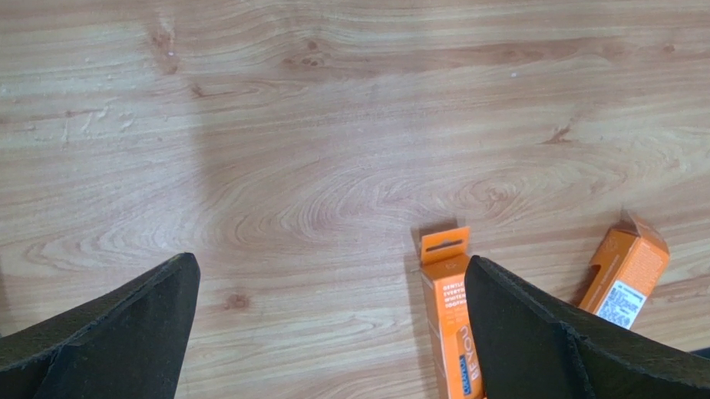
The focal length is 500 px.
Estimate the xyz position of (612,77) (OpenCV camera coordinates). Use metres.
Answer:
(0.192, -0.091, 0.379)

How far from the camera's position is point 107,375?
86 mm

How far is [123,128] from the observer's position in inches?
11.76

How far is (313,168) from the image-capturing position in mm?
333

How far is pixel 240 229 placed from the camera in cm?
32.8

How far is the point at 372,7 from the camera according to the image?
32.5cm

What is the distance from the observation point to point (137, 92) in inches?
11.71

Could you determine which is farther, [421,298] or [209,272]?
[421,298]

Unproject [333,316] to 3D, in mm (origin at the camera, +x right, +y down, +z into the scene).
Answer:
(-16, 84, 355)

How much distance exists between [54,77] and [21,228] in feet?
0.307

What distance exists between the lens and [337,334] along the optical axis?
1.175ft

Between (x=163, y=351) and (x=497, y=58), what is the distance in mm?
309

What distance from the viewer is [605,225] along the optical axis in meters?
0.401

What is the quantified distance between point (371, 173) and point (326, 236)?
2.10 inches

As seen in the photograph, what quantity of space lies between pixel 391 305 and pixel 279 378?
0.316ft

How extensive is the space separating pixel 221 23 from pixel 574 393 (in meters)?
0.286

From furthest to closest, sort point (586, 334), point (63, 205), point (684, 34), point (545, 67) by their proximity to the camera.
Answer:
point (684, 34) > point (545, 67) > point (63, 205) > point (586, 334)

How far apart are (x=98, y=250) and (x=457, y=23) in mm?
278

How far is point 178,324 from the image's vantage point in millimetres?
128

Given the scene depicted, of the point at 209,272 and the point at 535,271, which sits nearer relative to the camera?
the point at 209,272

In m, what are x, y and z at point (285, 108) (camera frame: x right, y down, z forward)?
(-0.046, -0.059, 0.322)

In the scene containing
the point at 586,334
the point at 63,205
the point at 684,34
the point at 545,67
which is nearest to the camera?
the point at 586,334

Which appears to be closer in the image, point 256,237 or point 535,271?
point 256,237
